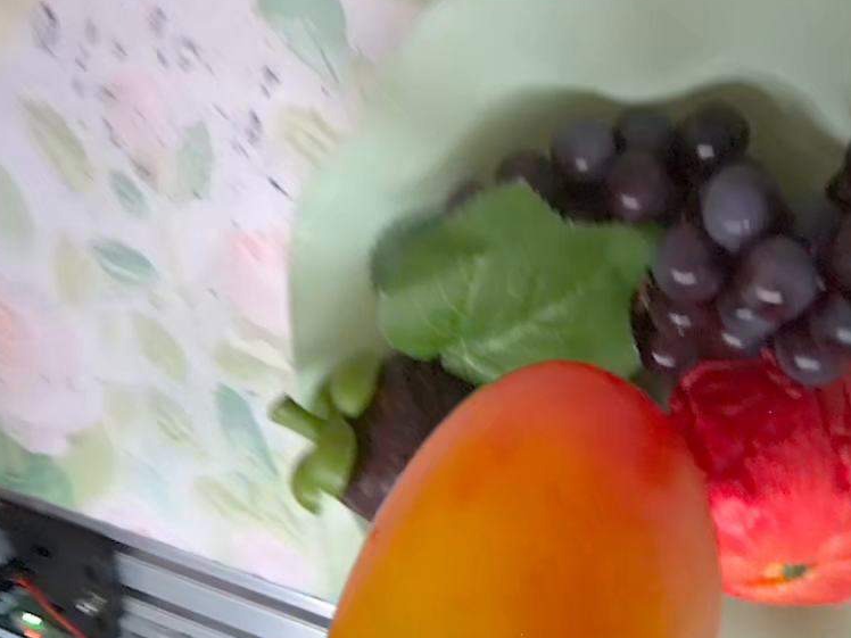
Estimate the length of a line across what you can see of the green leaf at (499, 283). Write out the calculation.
Actual span ~ 6.7 cm
Edges: (388, 269), (630, 300)
Span in the image = sqrt((630 - 388)**2 + (300 - 269)**2) = 244 px
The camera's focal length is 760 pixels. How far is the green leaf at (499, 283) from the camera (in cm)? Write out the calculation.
Depth = focal length * actual span / span in the image = 760 * 6.7 / 244 = 20.9 cm
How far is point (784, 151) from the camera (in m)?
0.21
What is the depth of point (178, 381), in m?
0.36
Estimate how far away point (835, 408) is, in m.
0.20
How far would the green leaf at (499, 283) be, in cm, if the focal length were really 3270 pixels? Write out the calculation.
Depth = focal length * actual span / span in the image = 3270 * 6.7 / 244 = 89.8 cm
